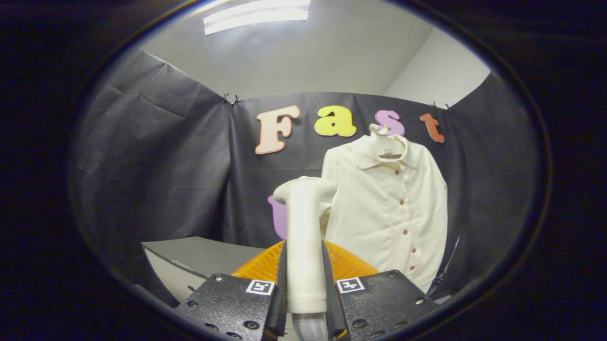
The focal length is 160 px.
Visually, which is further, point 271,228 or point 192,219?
point 271,228

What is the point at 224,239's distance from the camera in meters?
0.660

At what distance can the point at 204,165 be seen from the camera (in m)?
0.648

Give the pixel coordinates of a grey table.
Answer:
(189, 255)

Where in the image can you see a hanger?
(379, 130)

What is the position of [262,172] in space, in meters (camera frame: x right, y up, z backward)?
(-0.240, 0.028, -0.812)

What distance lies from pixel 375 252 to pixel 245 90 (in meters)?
2.692

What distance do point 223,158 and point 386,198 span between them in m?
0.778

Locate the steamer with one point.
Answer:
(304, 237)

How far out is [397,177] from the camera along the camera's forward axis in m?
0.408

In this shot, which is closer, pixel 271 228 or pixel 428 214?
pixel 428 214

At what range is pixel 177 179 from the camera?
1.642ft

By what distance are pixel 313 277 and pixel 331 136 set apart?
0.828 metres

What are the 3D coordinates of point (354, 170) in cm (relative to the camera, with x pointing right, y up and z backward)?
(13.6, 2.1, -42.6)

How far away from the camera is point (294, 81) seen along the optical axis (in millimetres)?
1945

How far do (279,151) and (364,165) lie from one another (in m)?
0.523

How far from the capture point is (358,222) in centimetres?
37.1

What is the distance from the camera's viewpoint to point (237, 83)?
1.784 meters

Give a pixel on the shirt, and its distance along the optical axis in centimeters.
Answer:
(389, 208), 38.1 centimeters

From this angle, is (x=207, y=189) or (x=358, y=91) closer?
(x=207, y=189)

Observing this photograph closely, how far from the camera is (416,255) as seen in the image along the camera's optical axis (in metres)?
0.314
